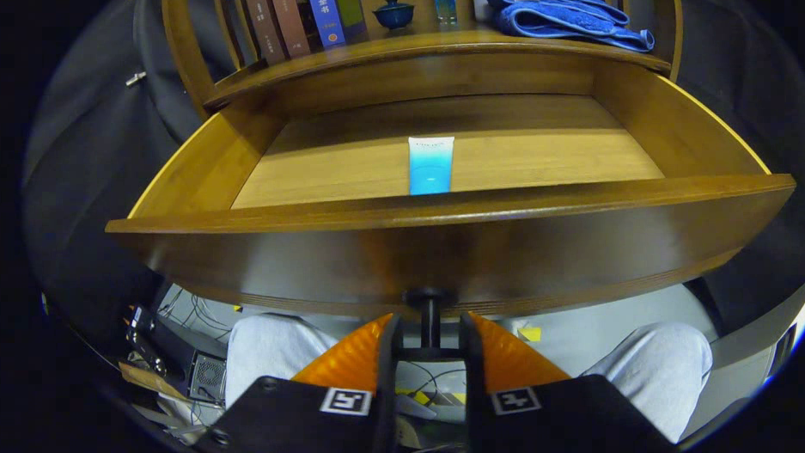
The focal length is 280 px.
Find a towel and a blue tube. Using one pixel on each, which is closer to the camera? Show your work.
Towel: pixel (564, 16), depth ≈ 20.1 cm
Blue tube: pixel (430, 166), depth ≈ 26.4 cm
Compare the depths: 20.1 < 26.4
Closer to the camera: towel
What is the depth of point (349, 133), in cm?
33.3
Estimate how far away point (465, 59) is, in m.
0.319
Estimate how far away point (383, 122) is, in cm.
33.9
